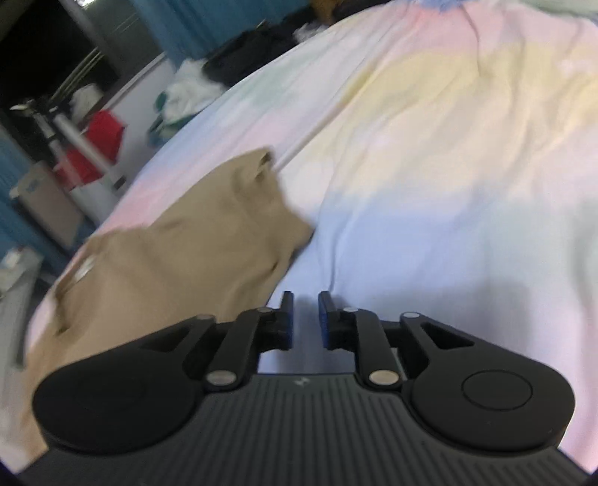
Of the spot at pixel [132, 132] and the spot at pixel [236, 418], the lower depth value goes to the spot at pixel [236, 418].
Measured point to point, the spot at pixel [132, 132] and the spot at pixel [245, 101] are 1.41 m apart.
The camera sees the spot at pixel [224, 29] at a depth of 1.21 m.
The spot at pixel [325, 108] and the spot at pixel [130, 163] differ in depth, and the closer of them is the spot at pixel [325, 108].
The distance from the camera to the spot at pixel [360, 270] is 0.17 m.
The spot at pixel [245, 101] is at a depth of 0.39 m.
